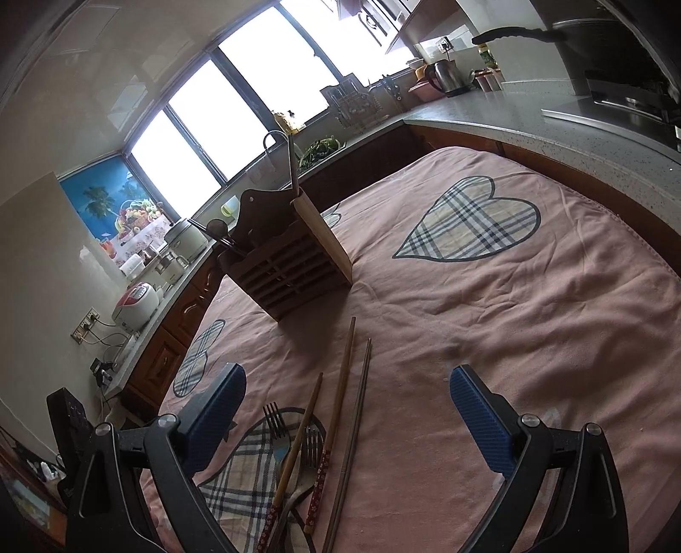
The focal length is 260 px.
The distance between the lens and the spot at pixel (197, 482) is 226 millimetres.
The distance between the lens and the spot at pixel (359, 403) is 210 millimetres.
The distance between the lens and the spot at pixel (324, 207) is 1444 millimetres.
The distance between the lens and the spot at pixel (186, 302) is 1255 millimetres.
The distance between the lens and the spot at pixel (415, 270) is 302 millimetres.
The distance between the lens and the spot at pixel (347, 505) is 146 millimetres.
